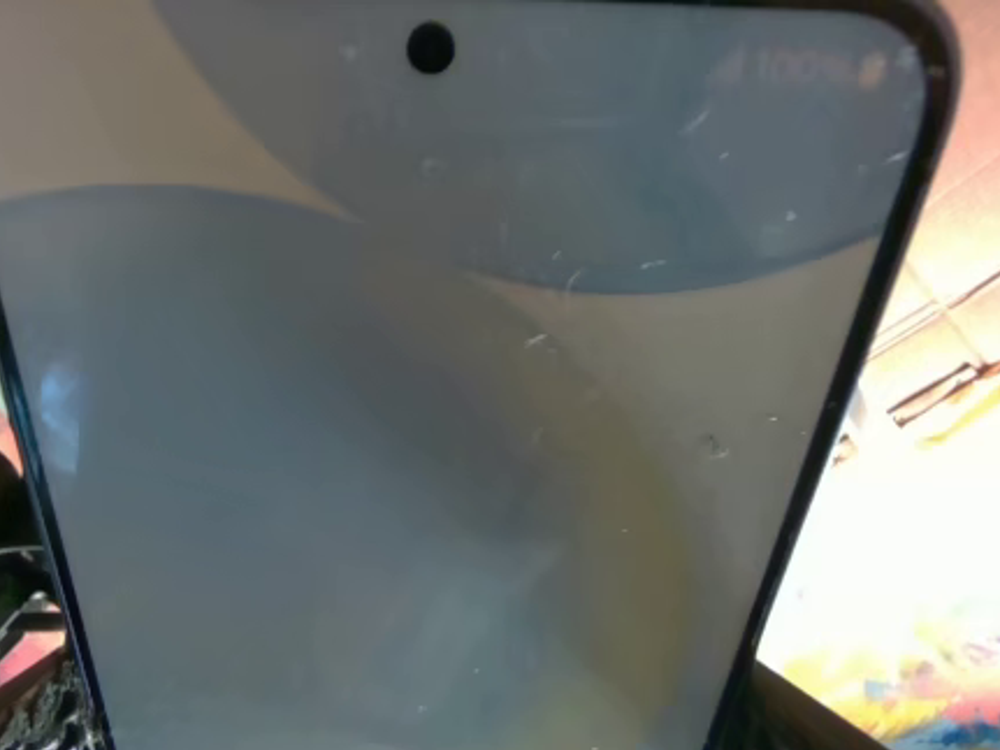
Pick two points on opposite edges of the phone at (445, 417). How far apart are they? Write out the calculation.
Actual span ≈ 7.4 cm
Opposite edges: (15, 417), (841, 417)
Span in pixels = 841 − 15 = 826 px
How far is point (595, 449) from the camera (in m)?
0.068
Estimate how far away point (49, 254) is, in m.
0.061
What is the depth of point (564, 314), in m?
0.062
